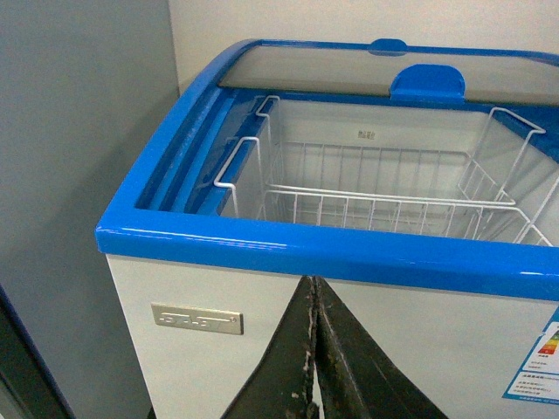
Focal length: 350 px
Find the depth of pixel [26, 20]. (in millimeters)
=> 381
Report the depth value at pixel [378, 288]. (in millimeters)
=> 238
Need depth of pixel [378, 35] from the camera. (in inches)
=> 27.3
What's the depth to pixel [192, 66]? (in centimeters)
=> 76.7
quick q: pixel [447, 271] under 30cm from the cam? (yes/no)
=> yes
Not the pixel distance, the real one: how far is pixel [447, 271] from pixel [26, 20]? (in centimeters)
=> 48.6
